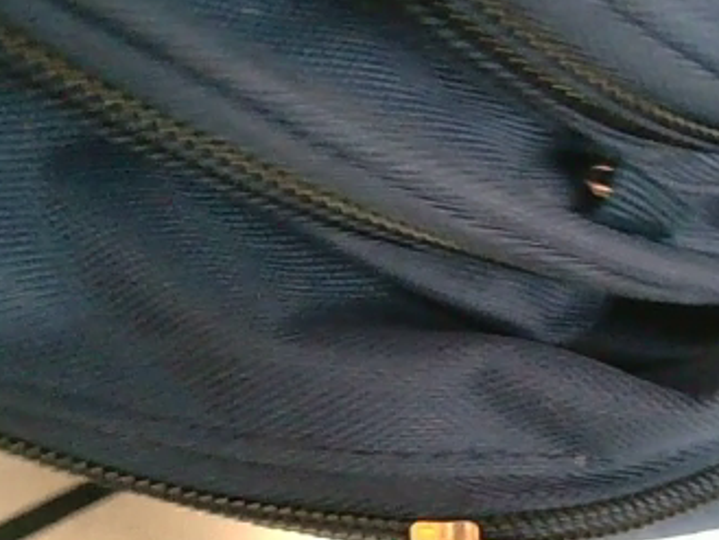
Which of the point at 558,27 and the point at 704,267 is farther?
the point at 704,267

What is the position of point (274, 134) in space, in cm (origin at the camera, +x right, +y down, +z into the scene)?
(-0.9, -1.4, 9.4)

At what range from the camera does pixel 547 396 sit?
0.353ft

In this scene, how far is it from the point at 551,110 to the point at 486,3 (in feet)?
0.055

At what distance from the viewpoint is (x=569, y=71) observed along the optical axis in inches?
3.69

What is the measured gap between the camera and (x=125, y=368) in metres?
0.106

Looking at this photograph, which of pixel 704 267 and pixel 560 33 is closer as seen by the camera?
pixel 560 33

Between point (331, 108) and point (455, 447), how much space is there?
0.043 metres

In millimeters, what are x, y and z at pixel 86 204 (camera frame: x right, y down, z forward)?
(-30, -7, 103)

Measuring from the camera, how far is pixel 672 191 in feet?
0.357

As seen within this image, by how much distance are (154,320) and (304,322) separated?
17mm

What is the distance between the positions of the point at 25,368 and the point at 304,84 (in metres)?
0.046

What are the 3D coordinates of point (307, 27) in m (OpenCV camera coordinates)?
(-0.005, -0.025, 0.093)

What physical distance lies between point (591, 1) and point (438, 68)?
1.8 cm

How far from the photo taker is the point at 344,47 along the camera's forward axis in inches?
3.72

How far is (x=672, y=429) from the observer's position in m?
0.108

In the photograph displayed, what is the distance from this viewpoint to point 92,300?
105 millimetres

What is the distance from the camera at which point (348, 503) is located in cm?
10.7

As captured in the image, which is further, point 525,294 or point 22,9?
point 525,294

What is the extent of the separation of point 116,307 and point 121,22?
0.033m

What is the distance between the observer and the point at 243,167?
0.098 m
